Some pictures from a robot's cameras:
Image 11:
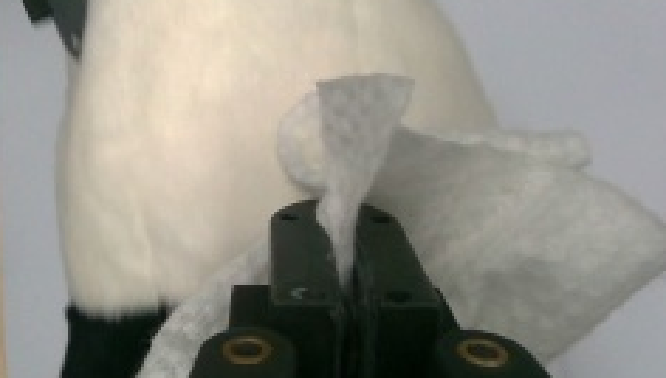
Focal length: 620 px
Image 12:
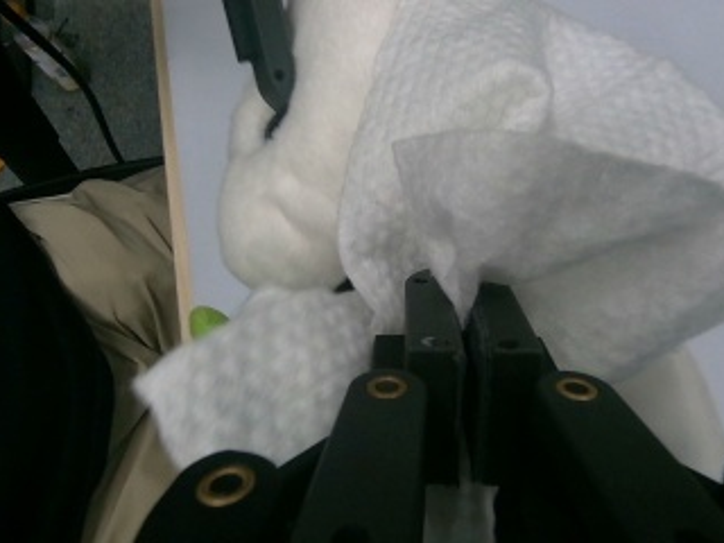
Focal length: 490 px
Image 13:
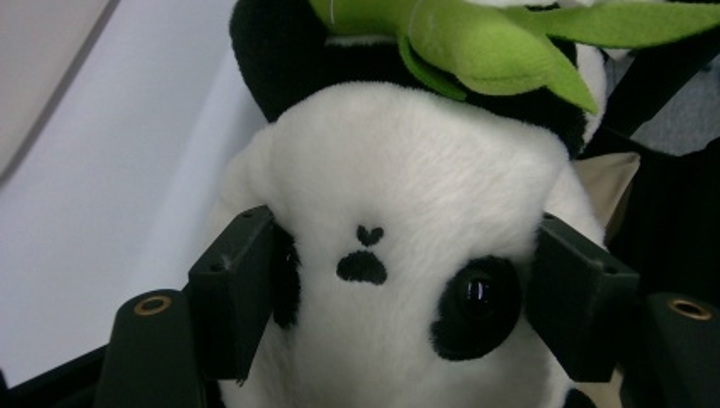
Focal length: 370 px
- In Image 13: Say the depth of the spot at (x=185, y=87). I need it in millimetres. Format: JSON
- {"value_mm": 233}
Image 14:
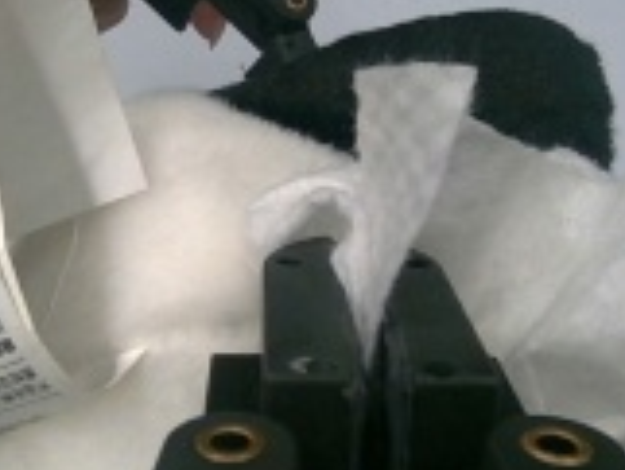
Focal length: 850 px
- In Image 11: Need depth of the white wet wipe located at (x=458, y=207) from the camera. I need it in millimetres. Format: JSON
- {"value_mm": 119}
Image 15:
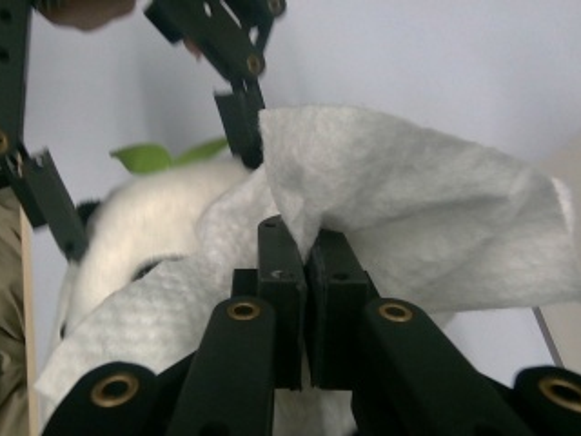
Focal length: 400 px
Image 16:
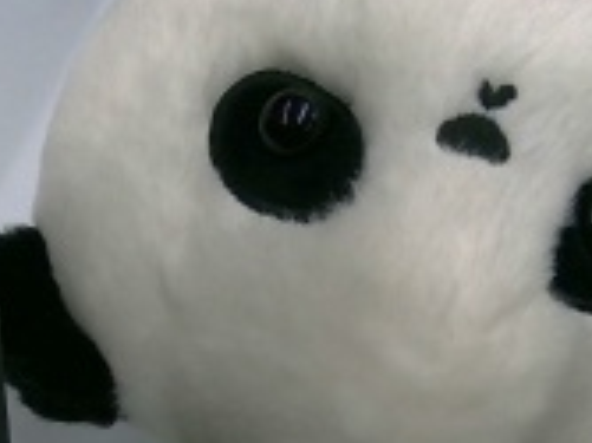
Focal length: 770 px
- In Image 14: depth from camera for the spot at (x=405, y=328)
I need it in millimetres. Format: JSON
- {"value_mm": 85}
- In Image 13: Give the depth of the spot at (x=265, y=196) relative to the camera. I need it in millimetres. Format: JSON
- {"value_mm": 92}
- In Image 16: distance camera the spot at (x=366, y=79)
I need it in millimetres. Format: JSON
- {"value_mm": 111}
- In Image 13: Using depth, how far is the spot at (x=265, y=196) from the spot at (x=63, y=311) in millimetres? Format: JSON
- {"value_mm": 167}
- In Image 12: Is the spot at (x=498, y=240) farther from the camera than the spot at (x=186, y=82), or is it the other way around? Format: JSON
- {"value": "spot at (x=186, y=82)"}
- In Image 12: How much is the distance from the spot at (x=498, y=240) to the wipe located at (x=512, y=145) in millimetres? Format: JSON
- {"value_mm": 19}
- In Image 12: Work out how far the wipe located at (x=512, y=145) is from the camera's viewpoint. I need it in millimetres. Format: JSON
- {"value_mm": 90}
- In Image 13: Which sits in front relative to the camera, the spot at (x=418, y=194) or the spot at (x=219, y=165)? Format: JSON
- {"value": "spot at (x=418, y=194)"}
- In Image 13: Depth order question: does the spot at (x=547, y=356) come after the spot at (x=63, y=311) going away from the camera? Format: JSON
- {"value": false}
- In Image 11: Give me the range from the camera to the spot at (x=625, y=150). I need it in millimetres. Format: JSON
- {"value_mm": 290}
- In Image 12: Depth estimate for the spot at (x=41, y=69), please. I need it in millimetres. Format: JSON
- {"value_mm": 1174}
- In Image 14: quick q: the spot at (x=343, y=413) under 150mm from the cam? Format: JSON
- {"value": true}
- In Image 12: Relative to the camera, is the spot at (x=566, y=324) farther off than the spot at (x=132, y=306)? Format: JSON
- {"value": false}
